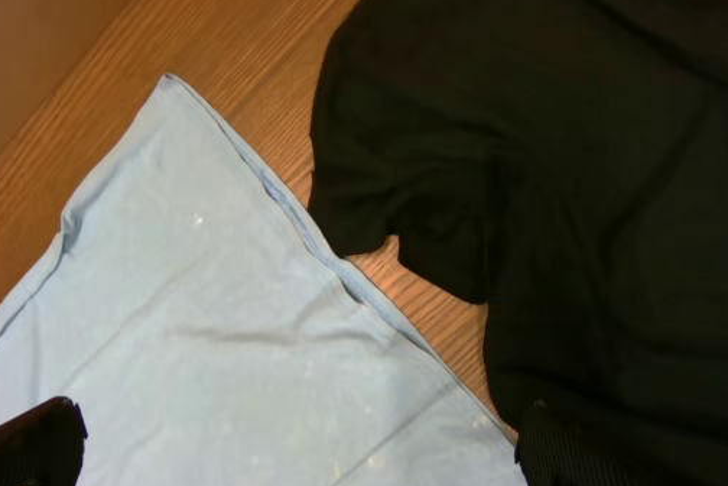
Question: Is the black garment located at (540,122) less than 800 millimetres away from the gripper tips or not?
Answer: Yes

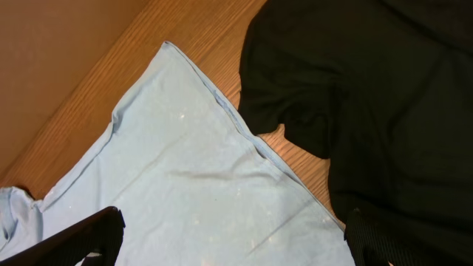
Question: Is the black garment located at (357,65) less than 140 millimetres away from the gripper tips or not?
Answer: No

